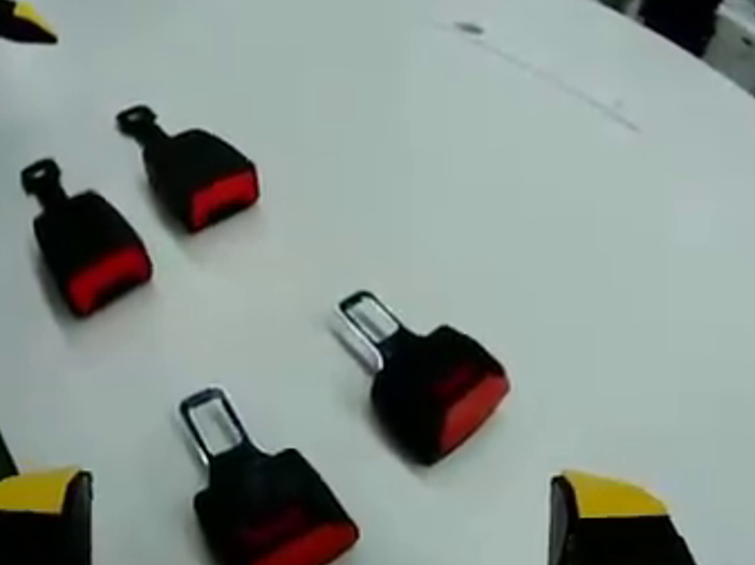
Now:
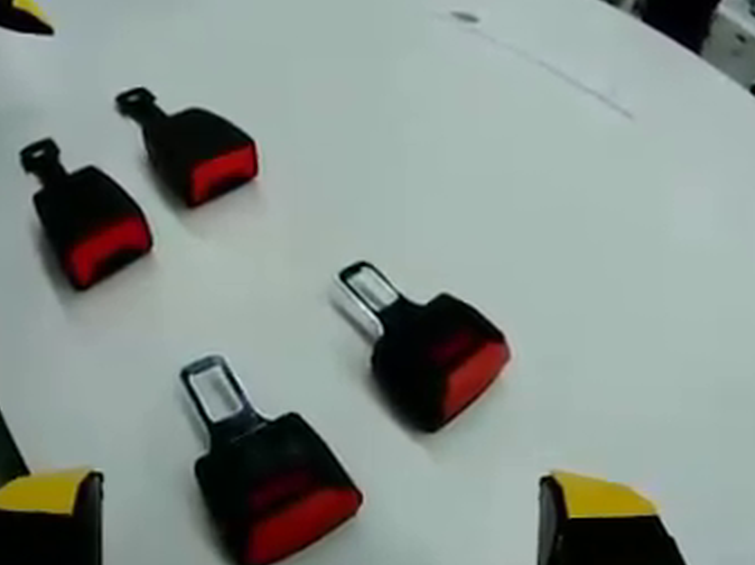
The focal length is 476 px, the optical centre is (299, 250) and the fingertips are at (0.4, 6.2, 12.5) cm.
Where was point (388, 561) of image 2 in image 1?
out of view
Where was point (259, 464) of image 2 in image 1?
[257, 499]
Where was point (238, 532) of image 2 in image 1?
out of view
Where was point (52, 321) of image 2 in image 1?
[53, 346]
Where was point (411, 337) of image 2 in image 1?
[411, 369]
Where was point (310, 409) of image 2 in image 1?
[308, 444]
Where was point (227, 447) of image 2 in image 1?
[226, 481]
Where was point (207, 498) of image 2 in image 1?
[206, 532]
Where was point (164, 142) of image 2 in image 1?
[165, 164]
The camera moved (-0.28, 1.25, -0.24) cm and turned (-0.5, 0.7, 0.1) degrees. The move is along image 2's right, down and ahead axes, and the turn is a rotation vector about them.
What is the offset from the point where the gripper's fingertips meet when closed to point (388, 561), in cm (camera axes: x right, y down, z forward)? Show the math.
Match in image 1: out of view, so can't triangulate
Depth by eye ≈ 15.7 cm
Right of the camera ≈ 3.5 cm
Down from the camera ≈ 12.3 cm
From the fingertips = (right, down, depth) − fingertips = (3.5, 12.3, 15.7) − (0.4, 6.2, 12.5) = (3.1, 6.1, 3.2) cm
Between the fingers? no
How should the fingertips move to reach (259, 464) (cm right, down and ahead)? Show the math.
Match in image 1: (257, 499)
Lens distortion: too large to triangulate
Depth by eye ≈ 16.2 cm
Right of the camera ≈ -1.5 cm
Down from the camera ≈ 7.9 cm
From the fingertips = (right, down, depth) − fingertips = (-1.5, 7.9, 16.2) − (0.4, 6.2, 12.5) = (-1.9, 1.7, 3.7) cm
Between the fingers? no
